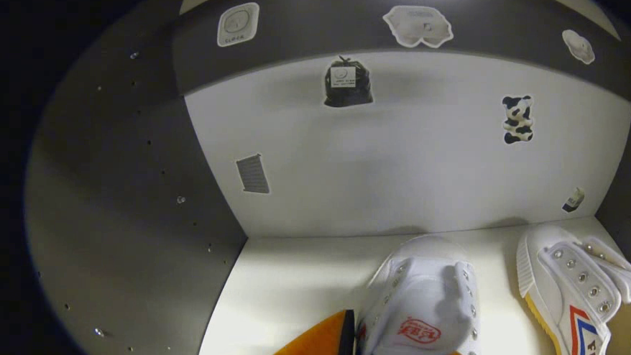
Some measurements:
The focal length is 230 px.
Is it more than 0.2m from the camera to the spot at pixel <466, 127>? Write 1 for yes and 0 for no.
0
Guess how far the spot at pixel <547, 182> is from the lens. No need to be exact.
0.14m.
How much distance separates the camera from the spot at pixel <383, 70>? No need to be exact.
0.14m.
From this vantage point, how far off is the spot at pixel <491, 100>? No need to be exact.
0.13m.
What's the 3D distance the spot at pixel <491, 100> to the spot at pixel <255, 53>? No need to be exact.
0.18m.
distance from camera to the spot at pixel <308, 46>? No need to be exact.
0.14m.
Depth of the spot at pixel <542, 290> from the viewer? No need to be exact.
0.09m.
